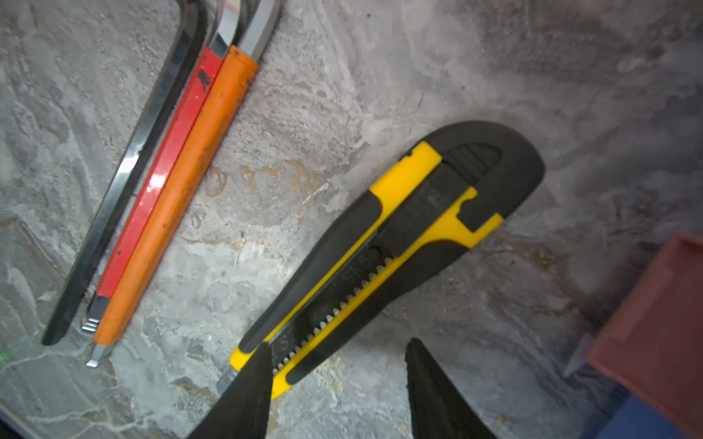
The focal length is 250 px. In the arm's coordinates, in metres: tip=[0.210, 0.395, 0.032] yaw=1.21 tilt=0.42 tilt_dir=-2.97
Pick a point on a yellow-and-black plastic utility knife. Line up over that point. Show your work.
Yellow-and-black plastic utility knife: at (383, 244)
Spot straight below the gripper: (335, 344)
Error right in the picture ≈ 0.019 m
Error up in the picture ≈ 0.041 m
Picture right, in the arm's axes = (cos(yaw), sin(yaw)) = (cos(1.21), sin(1.21)) = (0.353, 0.936)
Picture up, in the arm's axes = (-sin(yaw), cos(yaw)) = (-0.936, 0.353)
Move = error right · picture right + error up · picture up = 0.019 · (0.353, 0.936) + 0.041 · (-0.936, 0.353) = (-0.032, 0.032) m
New position = tip + move = (0.210, 0.395) + (-0.032, 0.032) = (0.178, 0.427) m
Distance to move = √((-0.032)² + 0.032²) = 0.045 m
Lined up before the move (within 0.02 m)? 0.045 ≥ 0.02, so no
